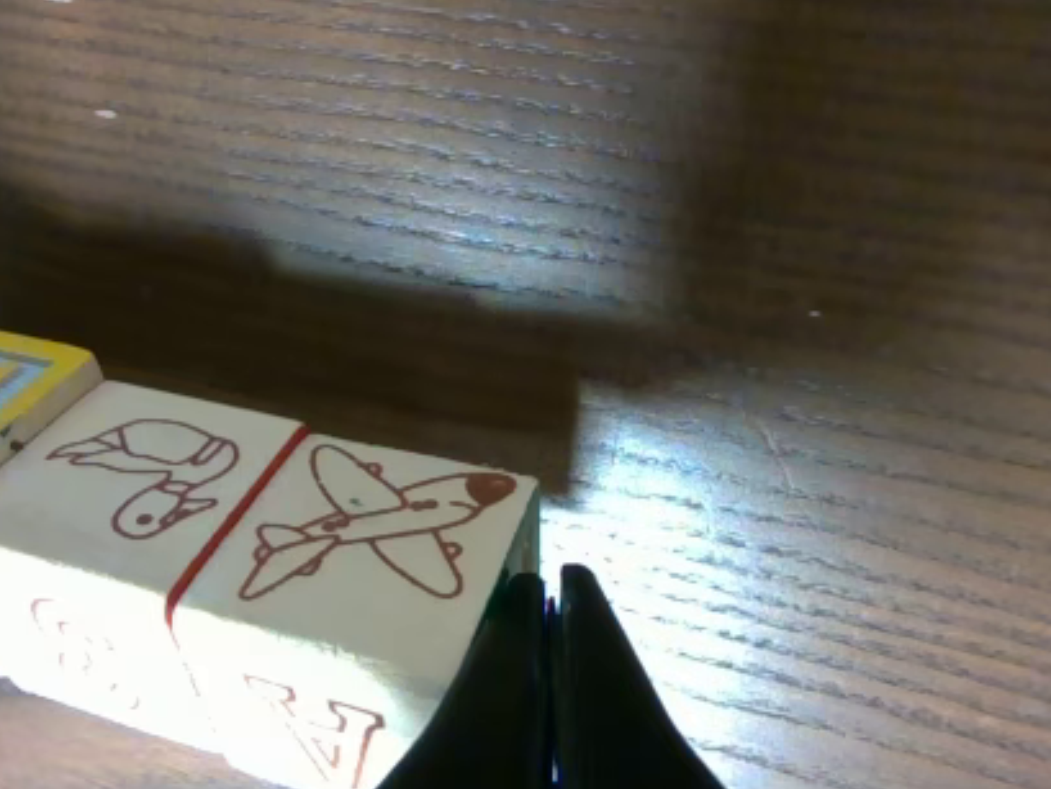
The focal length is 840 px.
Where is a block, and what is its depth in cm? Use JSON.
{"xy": [78, 533], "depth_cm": 8.8}
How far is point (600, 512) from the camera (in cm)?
12.5
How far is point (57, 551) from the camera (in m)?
0.086
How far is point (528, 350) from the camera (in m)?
0.120
